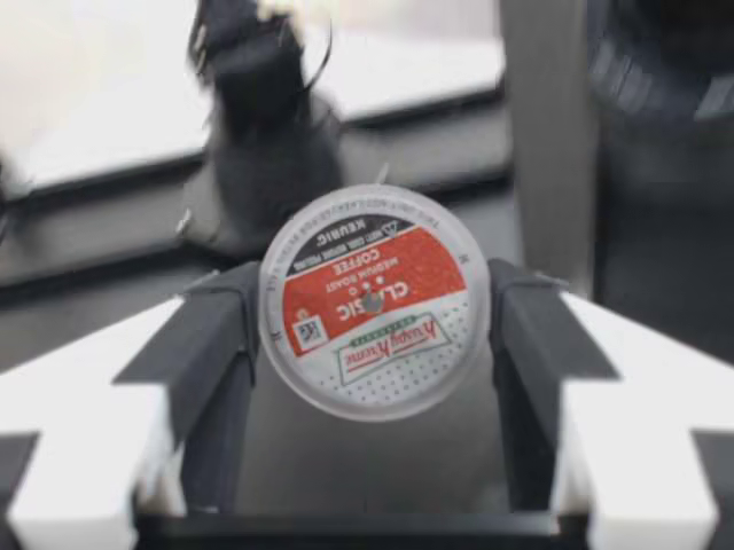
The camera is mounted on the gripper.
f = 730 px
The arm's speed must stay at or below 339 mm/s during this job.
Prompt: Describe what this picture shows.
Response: A round coffee pod with a red, white and black printed lid is held between two gripper fingers, with a blurry grey and black background.

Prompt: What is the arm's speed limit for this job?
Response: The arm's speed limit is 339 mm/s.

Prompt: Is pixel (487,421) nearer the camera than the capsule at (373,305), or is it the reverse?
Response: the capsule at (373,305)

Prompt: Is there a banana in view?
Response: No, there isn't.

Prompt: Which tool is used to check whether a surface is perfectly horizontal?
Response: A spirit level

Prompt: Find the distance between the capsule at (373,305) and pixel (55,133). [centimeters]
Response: approximately 93.7 centimetres

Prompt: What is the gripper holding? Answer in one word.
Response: Pod

